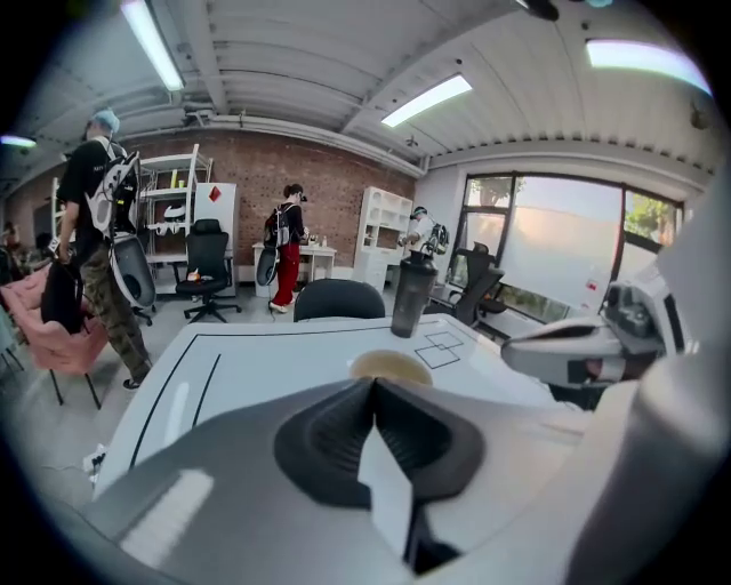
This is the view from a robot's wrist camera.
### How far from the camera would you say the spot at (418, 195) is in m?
Around 3.54 m.

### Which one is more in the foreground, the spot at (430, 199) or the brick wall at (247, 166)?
The brick wall at (247, 166).

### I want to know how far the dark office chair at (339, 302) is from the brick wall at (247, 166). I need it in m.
Around 2.94 m.

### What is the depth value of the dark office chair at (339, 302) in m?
Around 0.83 m.

